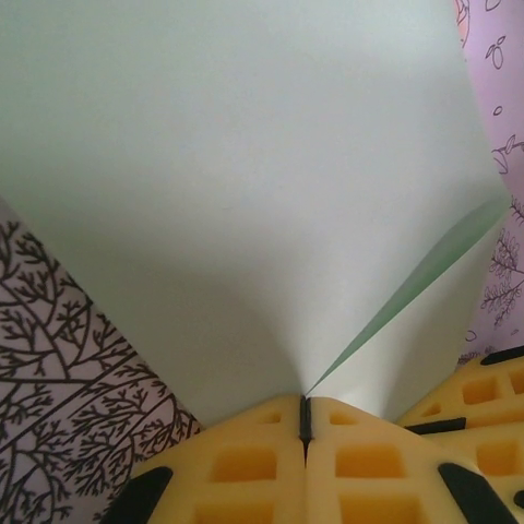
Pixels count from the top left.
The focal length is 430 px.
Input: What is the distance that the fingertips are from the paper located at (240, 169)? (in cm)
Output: 5.5 centimetres
